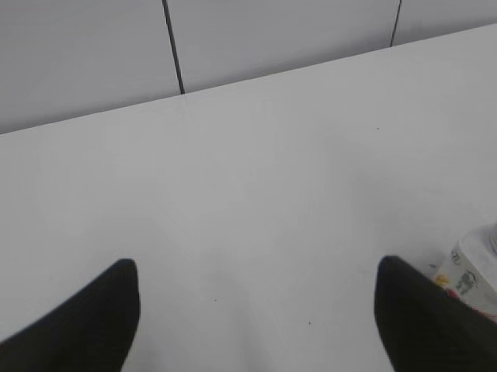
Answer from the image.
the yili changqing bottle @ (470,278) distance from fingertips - 8.7 inches
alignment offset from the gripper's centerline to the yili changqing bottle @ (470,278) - 6.0 inches to the right / 3.6 inches down
